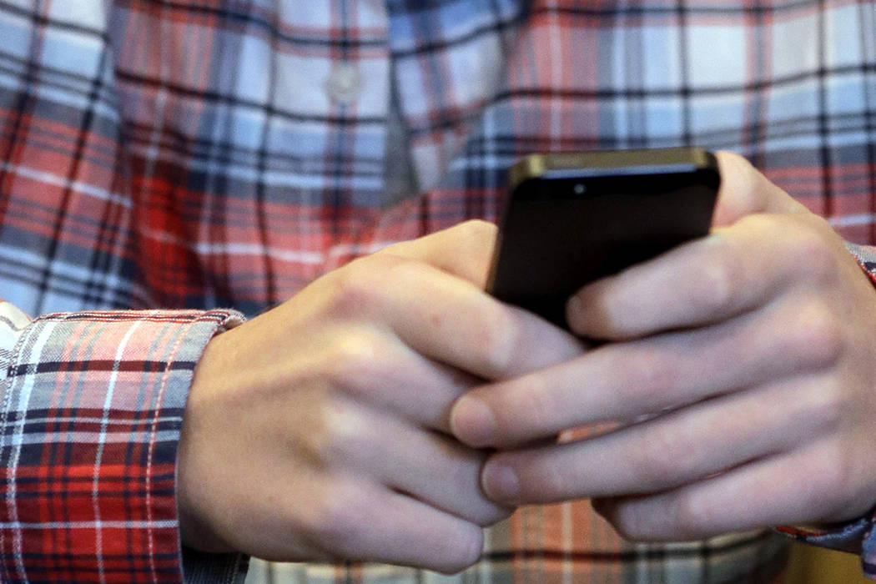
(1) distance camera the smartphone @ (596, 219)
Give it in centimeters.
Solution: Around 30.8 cm.
